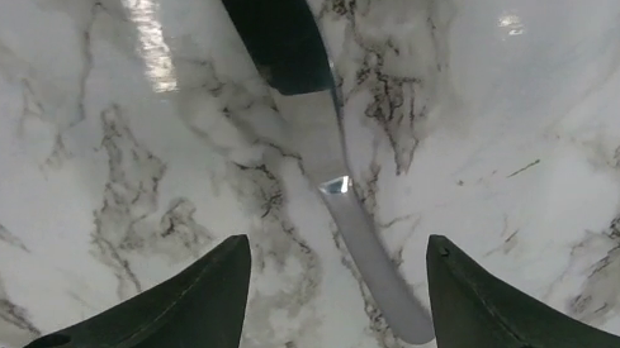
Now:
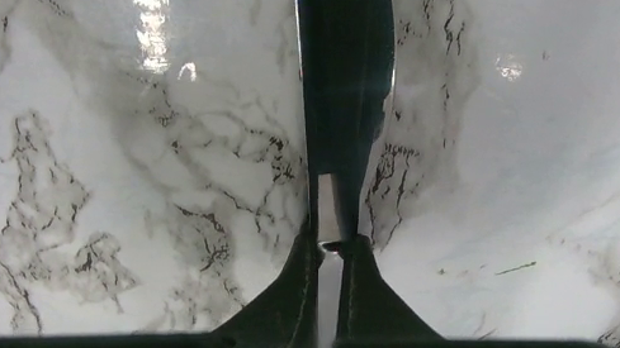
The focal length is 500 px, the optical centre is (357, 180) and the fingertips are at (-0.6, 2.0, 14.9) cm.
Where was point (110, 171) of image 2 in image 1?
[179, 142]
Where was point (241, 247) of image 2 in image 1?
[291, 190]
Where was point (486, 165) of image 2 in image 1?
[477, 80]
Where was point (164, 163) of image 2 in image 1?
[219, 128]
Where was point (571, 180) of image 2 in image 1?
[551, 80]
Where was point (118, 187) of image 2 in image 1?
[186, 155]
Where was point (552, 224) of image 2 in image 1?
[545, 122]
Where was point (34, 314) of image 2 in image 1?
[134, 281]
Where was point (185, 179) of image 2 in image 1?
[238, 138]
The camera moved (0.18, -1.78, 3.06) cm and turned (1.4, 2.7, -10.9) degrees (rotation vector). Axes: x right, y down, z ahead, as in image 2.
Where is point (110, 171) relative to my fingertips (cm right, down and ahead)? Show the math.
Match in image 1: (179, 142)
Lens distortion: small
With the camera's turn undone = (179, 142) rotated by (-1.4, -2.7, 10.9) degrees = (162, 118)
Parallax in y = 118 - 171 = -53 px
Pixels from centre = 118 - 180 = -62 px
Depth = (focal length · move down - pixels from centre · move ahead) / parallax = (500 · (-1.78) - (-62) · 3.06) / (-53) = (-890 - (-189.72)) / (-53) = -700.28 / (-53) = 13.2 cm
Right of the camera = (x - centre x) · depth / focal length = (110 - 357) · 13.2 / 500 = -6.5 cm
Down from the camera = (y - centre y) · depth / focal length = (171 - 180) · 13.2 / 500 = -0.2 cm
Offset = (right, down, depth) - fingertips = (-6.5, -0.2, 13.2) - (-0.6, 2.0, 14.9) = (-5.9, -2.2, -1.7) cm
Between the fingers? no
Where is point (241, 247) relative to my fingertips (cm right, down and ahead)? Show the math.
Match in image 1: (291, 190)
Lens distortion: small
With the camera's turn undone = (291, 190) rotated by (-1.4, -2.7, 10.9) degrees = (265, 187)
Parallax in y = 187 - 247 = -60 px
Pixels from centre = 187 - 180 = 7 px
Depth = (focal length · move down - pixels from centre · move ahead) / parallax = (500 · (-1.78) - 7 · 3.06) / (-60) = (-890 - 21.42) / (-60) = -911.42 / (-60) = 15.2 cm
Right of the camera = (x - centre x) · depth / focal length = (241 - 357) · 15.2 / 500 = -3.5 cm
Down from the camera = (y - centre y) · depth / focal length = (247 - 180) · 15.2 / 500 = 2.0 cm
Offset = (right, down, depth) - fingertips = (-3.5, 2.0, 15.2) - (-0.6, 2.0, 14.9) = (-2.9, 0.0, 0.3) cm
Between the fingers? maybe
